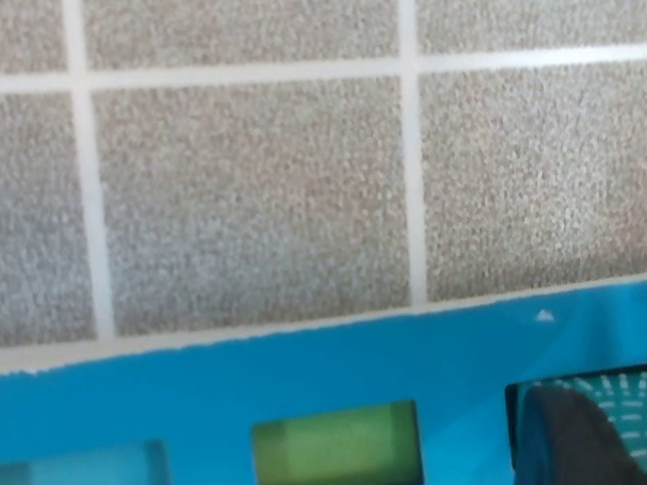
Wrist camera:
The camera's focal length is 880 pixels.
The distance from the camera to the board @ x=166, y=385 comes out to 0.126 m.
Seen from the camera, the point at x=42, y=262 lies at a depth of 0.133 m.
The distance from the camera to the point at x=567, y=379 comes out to 0.132 m.
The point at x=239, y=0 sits 0.133 m from the camera.
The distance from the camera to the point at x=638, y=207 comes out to 0.145 m.
